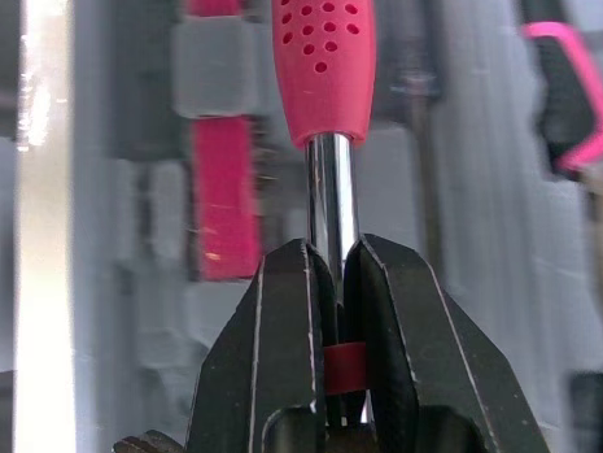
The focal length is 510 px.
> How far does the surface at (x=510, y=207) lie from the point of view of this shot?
5.4 inches
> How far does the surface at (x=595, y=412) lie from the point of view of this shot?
5.2 inches
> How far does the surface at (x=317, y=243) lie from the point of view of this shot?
3.6 inches
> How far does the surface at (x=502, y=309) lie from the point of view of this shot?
5.3 inches
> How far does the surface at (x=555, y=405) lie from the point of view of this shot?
5.3 inches
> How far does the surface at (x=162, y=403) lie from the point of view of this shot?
5.7 inches
